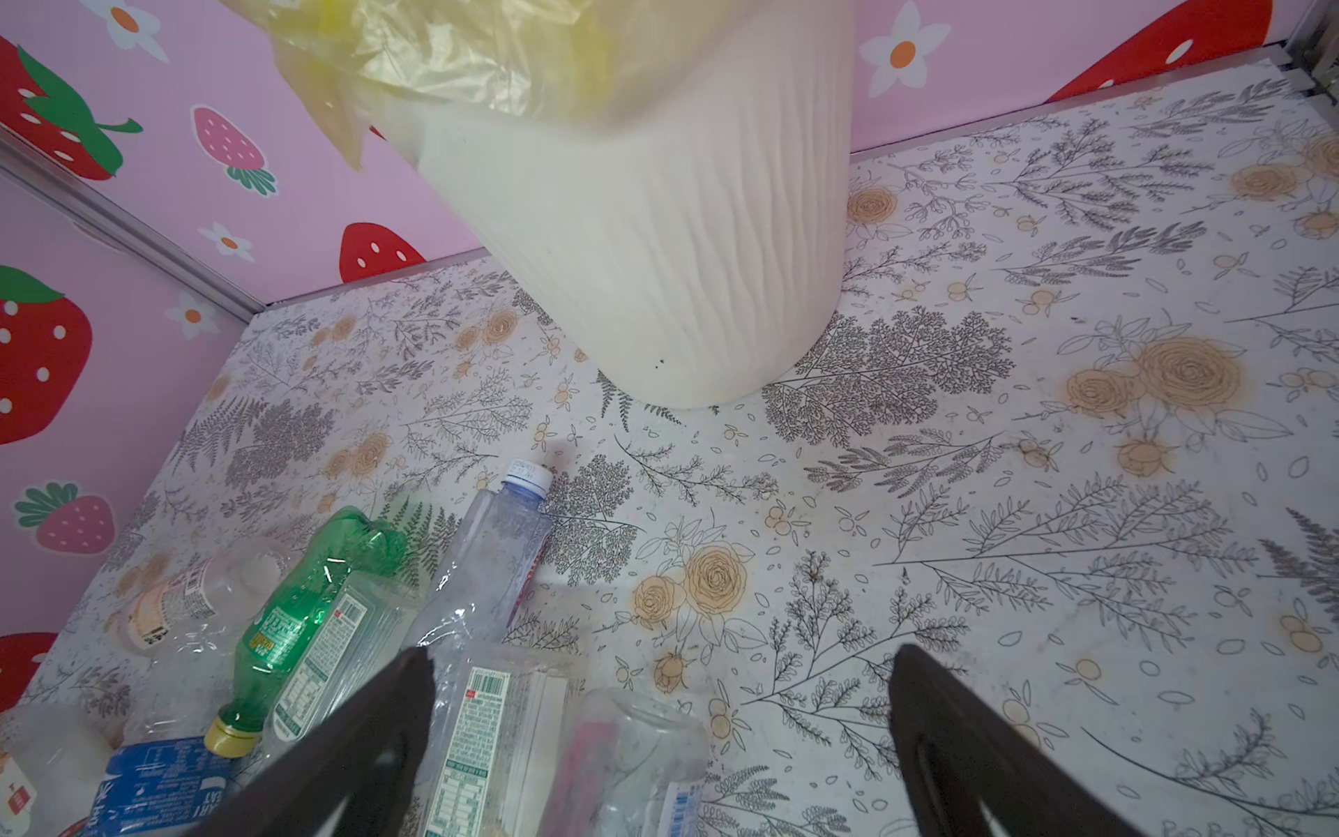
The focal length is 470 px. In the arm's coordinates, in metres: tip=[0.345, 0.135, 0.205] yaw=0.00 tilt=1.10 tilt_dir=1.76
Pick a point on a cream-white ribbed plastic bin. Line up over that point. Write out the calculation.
Cream-white ribbed plastic bin: pixel (667, 228)
Where the gripper would land: (784, 718)
Error right in the picture: about -0.003 m
Error up in the picture: about 0.168 m
Picture right, in the arm's axes = (cos(yaw), sin(yaw)) = (cos(0.00), sin(0.00)) = (1.000, 0.000)
Picture up, in the arm's axes = (-sin(yaw), cos(yaw)) = (0.000, 1.000)
Move = error right * picture right + error up * picture up = -0.003 * (1.000, 0.000) + 0.168 * (0.000, 1.000) = (-0.003, 0.168) m
New position = tip + move = (0.345, 0.135) + (-0.003, 0.168) = (0.342, 0.303) m
Distance to move = sqrt((-0.003)^2 + 0.168^2) = 0.168 m
Lined up before moving (within 0.02 m)? 0.168 >= 0.02, so no
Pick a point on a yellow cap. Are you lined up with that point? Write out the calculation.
Yellow cap: pixel (230, 742)
Where the gripper would land: (784, 718)
Error right in the picture: about -0.364 m
Error up in the picture: about -0.005 m
Picture right, in the arm's axes = (cos(yaw), sin(yaw)) = (cos(0.00), sin(0.00)) = (1.000, 0.000)
Picture up, in the arm's axes = (-sin(yaw), cos(yaw)) = (0.000, 1.000)
Move = error right * picture right + error up * picture up = -0.364 * (1.000, 0.000) + (-0.005) * (0.000, 1.000) = (-0.364, -0.005) m
New position = tip + move = (0.345, 0.135) + (-0.364, -0.005) = (-0.019, 0.130) m
Distance to move = sqrt((-0.364)^2 + (-0.005)^2) = 0.364 m
Lined up (within 0.02 m)? 0.364 >= 0.02, so no
